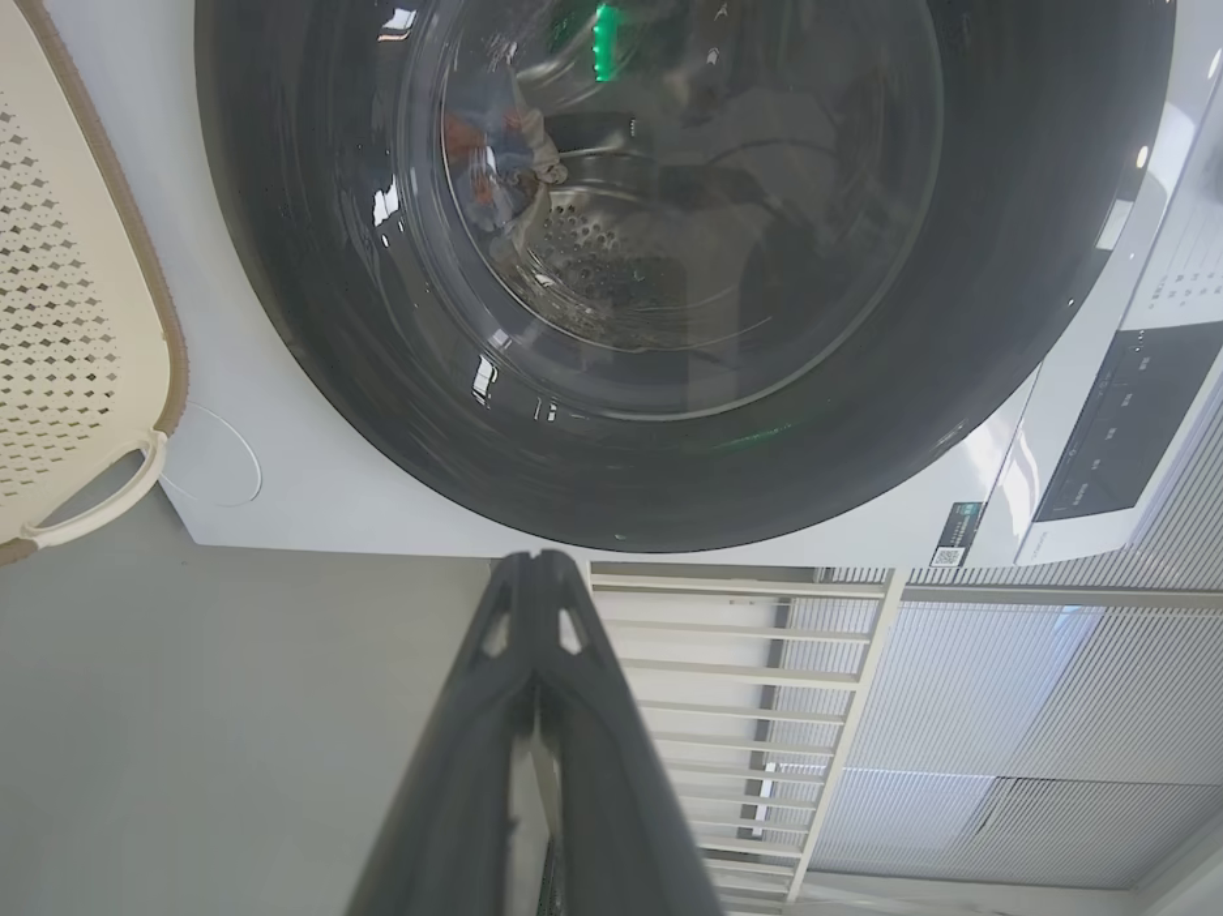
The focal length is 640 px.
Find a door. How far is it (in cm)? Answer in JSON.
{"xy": [345, 325], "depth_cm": 38.8}
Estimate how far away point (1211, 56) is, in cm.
26.7
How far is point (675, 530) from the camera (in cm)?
43.8
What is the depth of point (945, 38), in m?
0.29
